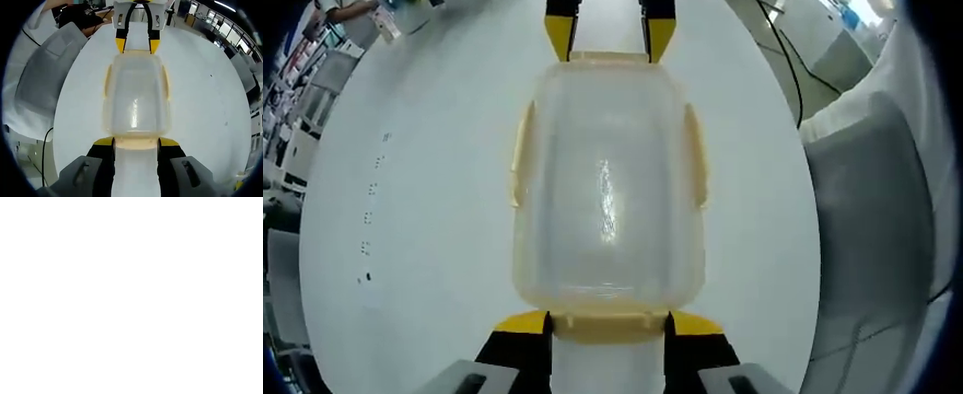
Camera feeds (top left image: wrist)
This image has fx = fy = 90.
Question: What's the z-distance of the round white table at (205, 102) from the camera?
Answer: 21.0 cm

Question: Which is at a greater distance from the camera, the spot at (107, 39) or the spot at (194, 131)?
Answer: the spot at (107, 39)

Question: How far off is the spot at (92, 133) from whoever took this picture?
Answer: 17.9 cm

